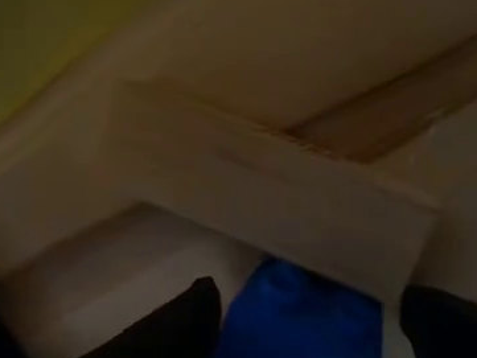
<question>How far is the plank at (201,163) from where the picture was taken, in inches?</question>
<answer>Approximately 3.7 in.</answer>
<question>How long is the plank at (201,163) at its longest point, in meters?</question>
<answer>Approximately 0.075 m.</answer>
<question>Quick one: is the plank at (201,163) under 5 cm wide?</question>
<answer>Yes.</answer>
